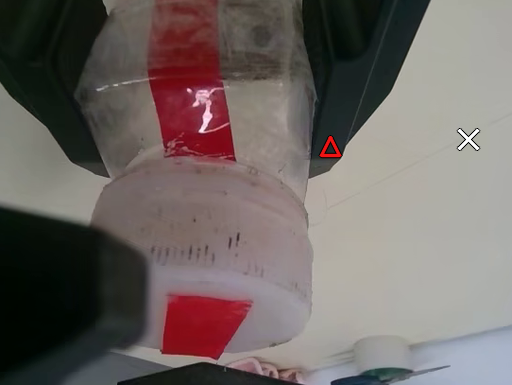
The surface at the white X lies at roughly 0.255 m from the camera.
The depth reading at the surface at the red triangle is 0.072 m.
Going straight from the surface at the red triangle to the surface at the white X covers 0.225 m.
